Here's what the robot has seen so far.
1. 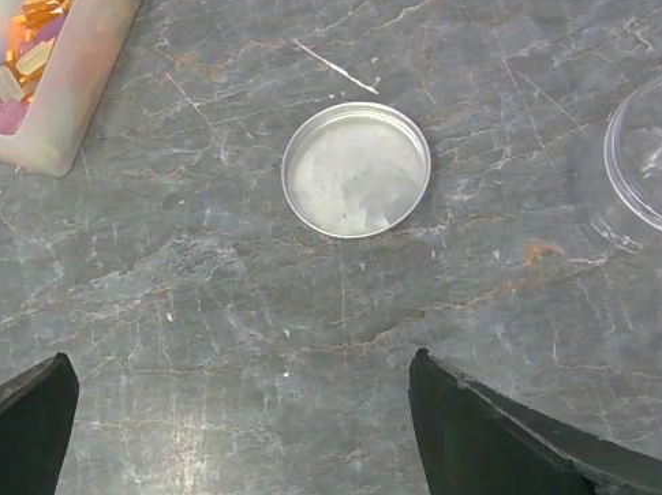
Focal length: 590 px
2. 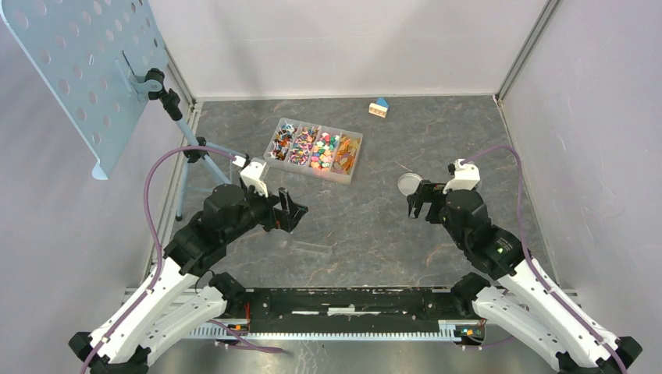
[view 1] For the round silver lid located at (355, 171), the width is 0.088 m.
